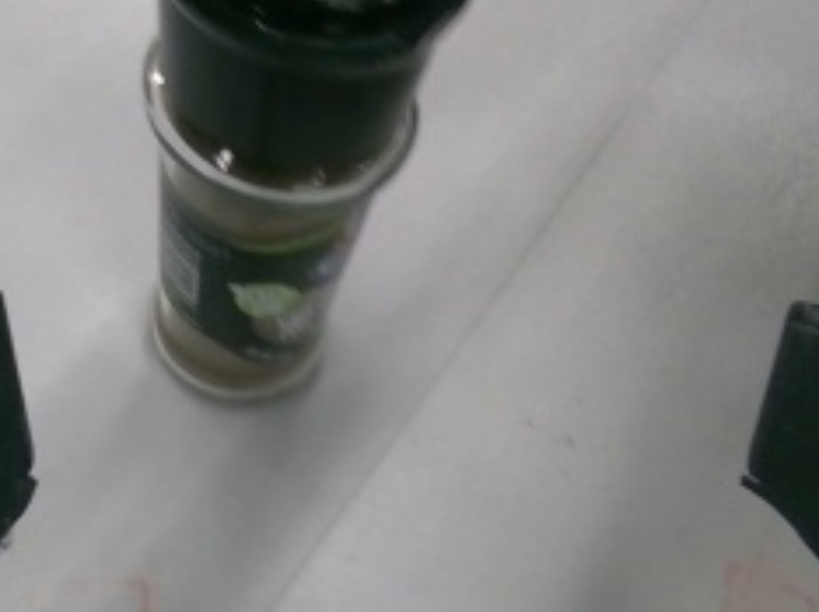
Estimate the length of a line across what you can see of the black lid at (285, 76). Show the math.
Real size ≈ 3.4 cm
Endpoints: (166, 76), (418, 76)
Size in the image = 418 − 166 = 252 px
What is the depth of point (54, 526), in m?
0.158
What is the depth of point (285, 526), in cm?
16.8
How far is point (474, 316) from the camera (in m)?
0.202
